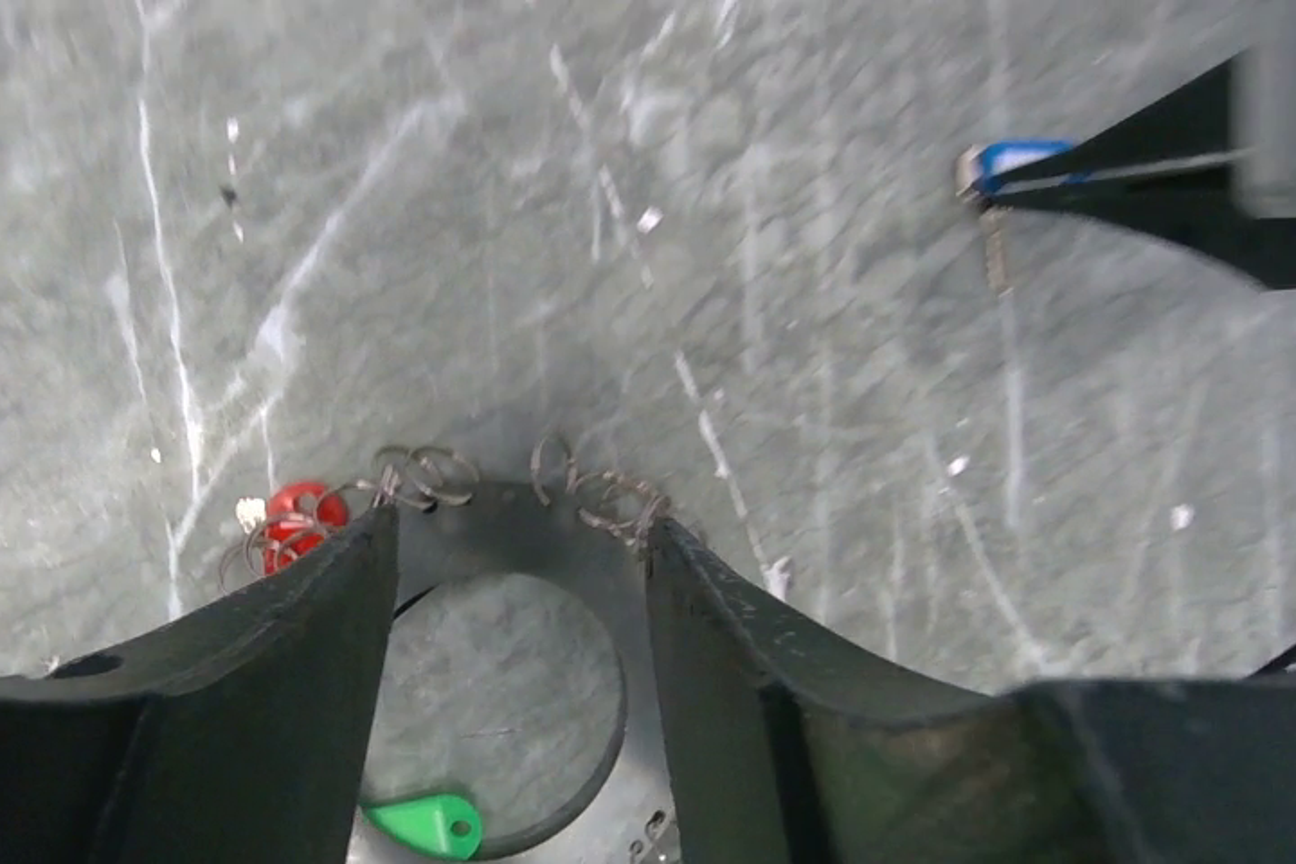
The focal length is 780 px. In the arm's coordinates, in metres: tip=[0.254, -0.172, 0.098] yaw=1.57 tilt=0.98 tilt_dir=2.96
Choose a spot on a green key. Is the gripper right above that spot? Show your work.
Green key: pixel (429, 823)
Where the gripper would land: (459, 512)
Offset right in the image ≈ -0.008 m
Offset up in the image ≈ -0.090 m
Image right, in the arm's axes = (cos(yaw), sin(yaw)) = (cos(1.57), sin(1.57)) = (0.001, 1.000)
Image up, in the arm's axes = (-sin(yaw), cos(yaw)) = (-1.000, 0.001)
Move = offset right × image right + offset up × image up = -0.008 × (0.001, 1.000) + (-0.090) × (-1.000, 0.001) = (0.090, -0.008) m
New position = tip + move = (0.254, -0.172) + (0.090, -0.008) = (0.344, -0.180) m
Distance to move = √(0.090² + (-0.008)²) = 0.090 m
Lined up (within 0.02 m)? 0.090 ≥ 0.02, so no
